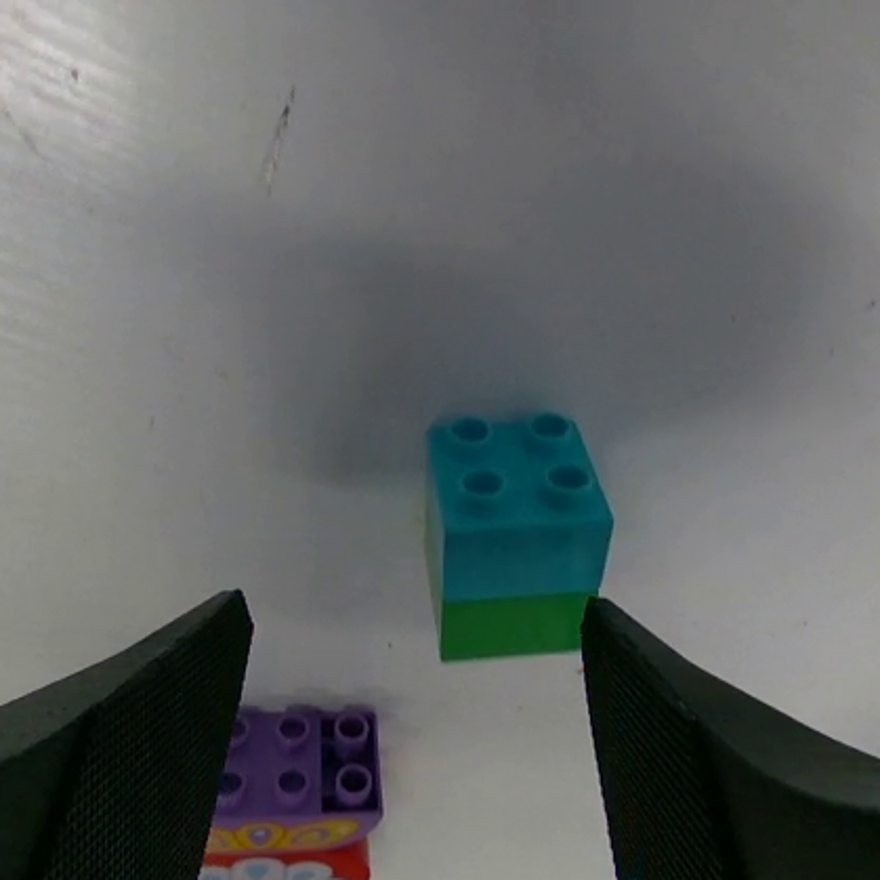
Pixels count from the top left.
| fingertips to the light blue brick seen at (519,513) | 2.6 cm. |
